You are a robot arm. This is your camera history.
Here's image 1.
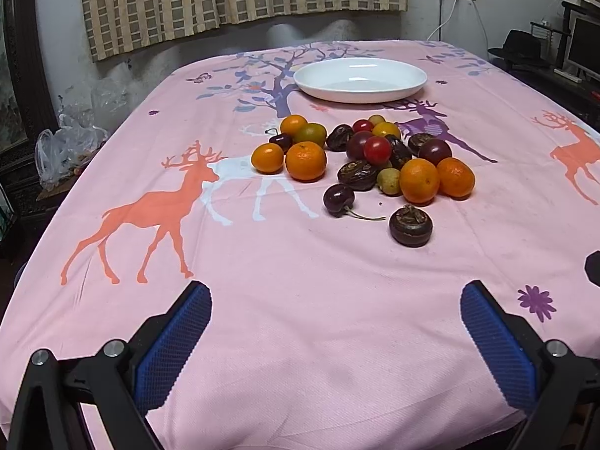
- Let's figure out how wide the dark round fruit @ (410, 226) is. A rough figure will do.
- 39 mm or so.
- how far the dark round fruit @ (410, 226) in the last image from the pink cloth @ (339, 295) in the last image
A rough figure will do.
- 85 mm
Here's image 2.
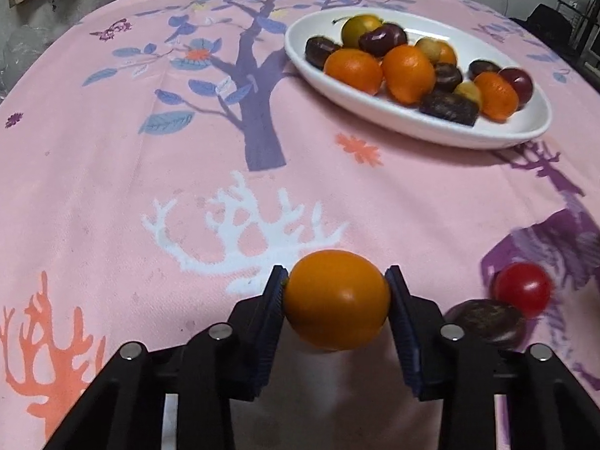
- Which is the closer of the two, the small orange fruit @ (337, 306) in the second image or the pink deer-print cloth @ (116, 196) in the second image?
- The small orange fruit is the nearer one.
